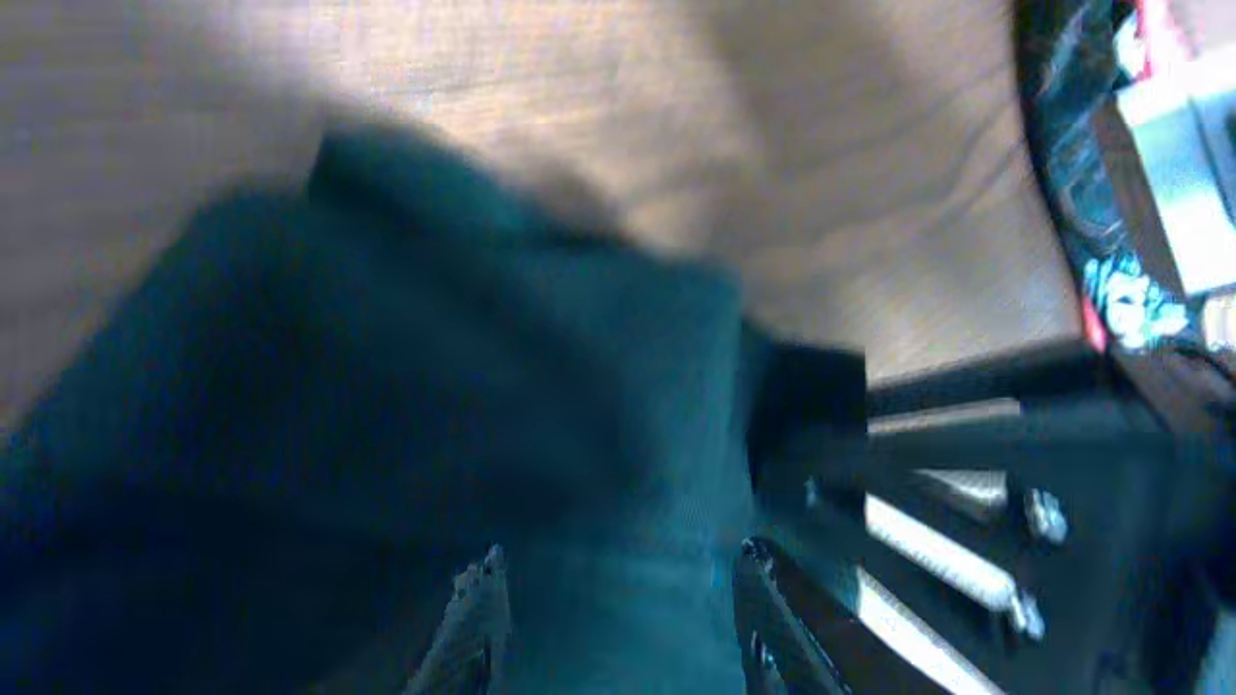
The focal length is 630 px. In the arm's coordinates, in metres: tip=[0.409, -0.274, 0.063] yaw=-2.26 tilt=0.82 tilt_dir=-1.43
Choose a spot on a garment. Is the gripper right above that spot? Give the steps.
Garment: at (427, 425)
Where the gripper would land: (457, 516)
Gap right in the picture ~ -0.008 m
Gap up in the picture ~ 0.021 m
Picture right, in the arm's axes = (cos(yaw), sin(yaw)) = (cos(-2.26), sin(-2.26)) = (-0.636, -0.772)
Picture up, in the arm's axes = (-sin(yaw), cos(yaw)) = (0.772, -0.636)
Move = gap right * picture right + gap up * picture up = -0.008 * (-0.636, -0.772) + 0.021 * (0.772, -0.636) = (0.021, -0.007) m
Goal = tip + move = (0.409, -0.274) + (0.021, -0.007) = (0.430, -0.281) m
Length of the move = sqrt(0.021**2 + (-0.007)**2) = 0.022 m
Lined up (within 0.02 m)? 0.022 >= 0.02, so no
